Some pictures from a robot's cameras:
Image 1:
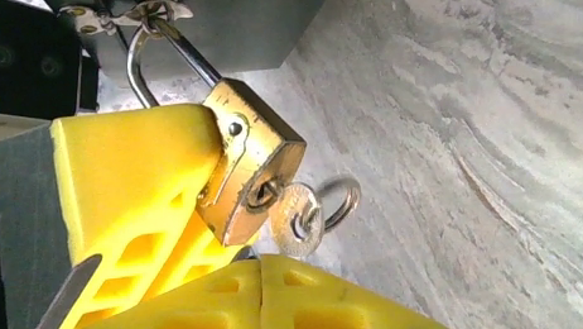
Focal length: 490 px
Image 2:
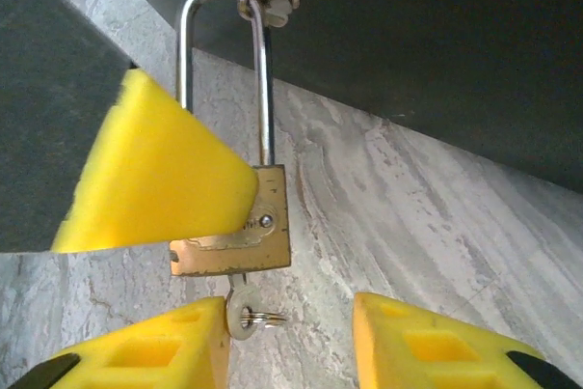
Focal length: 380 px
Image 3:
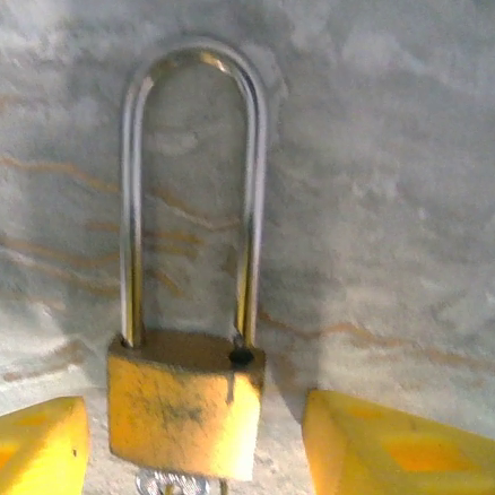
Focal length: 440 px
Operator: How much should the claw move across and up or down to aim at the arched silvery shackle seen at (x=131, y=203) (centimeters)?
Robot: left by 1.2, then up by 4.5
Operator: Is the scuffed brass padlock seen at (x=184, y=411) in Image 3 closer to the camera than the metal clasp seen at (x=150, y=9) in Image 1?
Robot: yes
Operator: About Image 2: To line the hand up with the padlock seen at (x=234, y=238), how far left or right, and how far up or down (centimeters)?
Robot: left by 1.4, then up by 2.2
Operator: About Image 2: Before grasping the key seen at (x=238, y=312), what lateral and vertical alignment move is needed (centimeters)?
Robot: left by 1.3, then up by 0.4
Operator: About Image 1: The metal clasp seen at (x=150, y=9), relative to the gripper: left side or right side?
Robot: left
